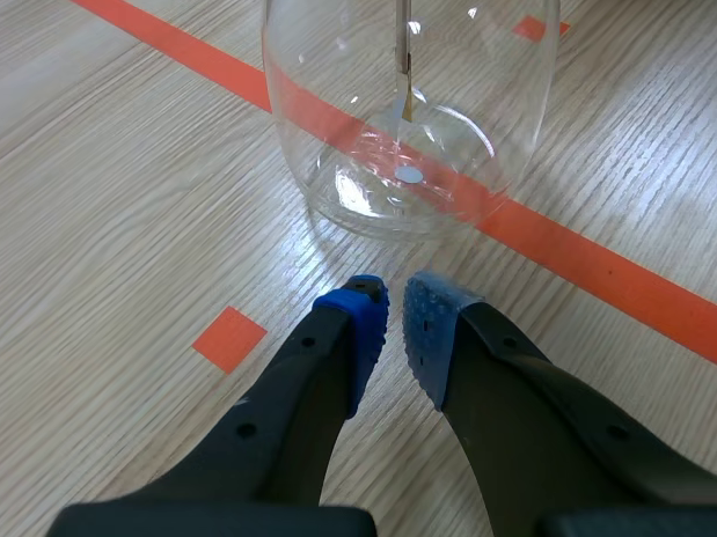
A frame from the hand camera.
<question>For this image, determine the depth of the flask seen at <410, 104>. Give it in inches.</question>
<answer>8.1 in.</answer>
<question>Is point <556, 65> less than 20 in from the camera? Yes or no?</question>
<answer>Yes.</answer>
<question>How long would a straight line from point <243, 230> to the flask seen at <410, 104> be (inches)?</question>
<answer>3.7 in.</answer>
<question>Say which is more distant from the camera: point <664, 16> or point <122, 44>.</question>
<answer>Point <122, 44>.</answer>
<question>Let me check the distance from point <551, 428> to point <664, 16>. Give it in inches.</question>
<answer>9.6 in.</answer>
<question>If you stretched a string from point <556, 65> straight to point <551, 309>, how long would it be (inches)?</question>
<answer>5.1 in.</answer>
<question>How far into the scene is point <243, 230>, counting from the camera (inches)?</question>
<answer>7.4 in.</answer>
